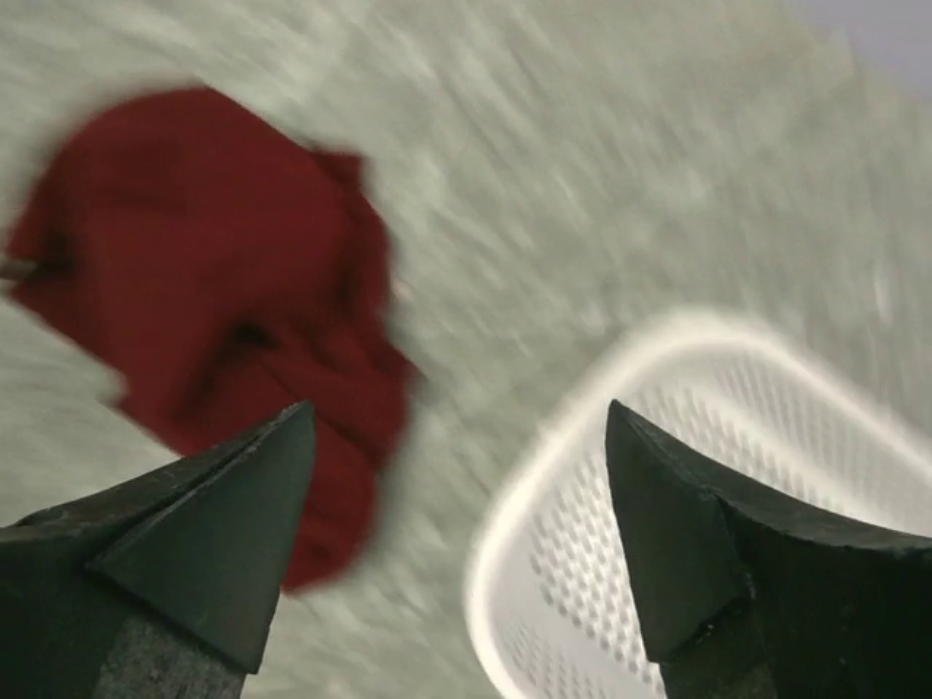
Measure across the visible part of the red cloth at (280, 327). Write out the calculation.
Physical size ≈ 26.7 cm
Edges: (90, 124), (392, 447)
Size in pixels = √((392 - 90)² + (447 - 124)²) = 442 px
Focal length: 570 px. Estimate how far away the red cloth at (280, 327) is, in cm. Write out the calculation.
Depth = focal length · physical size / size in pixels = 570 · 26.7 / 442 = 34.4 cm
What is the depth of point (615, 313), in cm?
40.1
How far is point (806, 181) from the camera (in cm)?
41.3
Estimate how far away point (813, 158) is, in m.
0.414
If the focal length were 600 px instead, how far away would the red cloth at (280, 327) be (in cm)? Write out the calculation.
Depth = focal length · physical size / size in pixels = 600 · 26.7 / 442 = 36.2 cm
